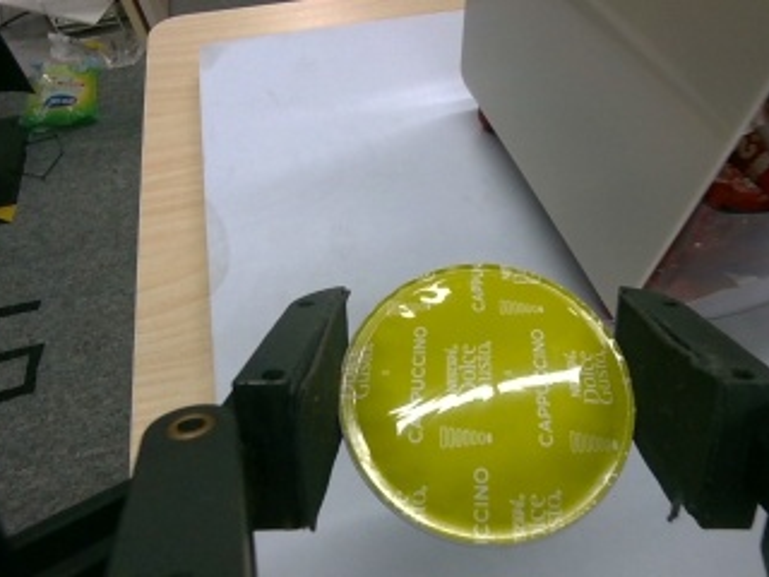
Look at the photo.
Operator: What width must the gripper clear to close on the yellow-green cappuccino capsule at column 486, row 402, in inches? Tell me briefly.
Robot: Width-wise, the yellow-green cappuccino capsule at column 486, row 402 comes in at 1.8in.
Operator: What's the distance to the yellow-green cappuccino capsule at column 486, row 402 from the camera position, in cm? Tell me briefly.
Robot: The camera is separated from the yellow-green cappuccino capsule at column 486, row 402 by 8.0cm.
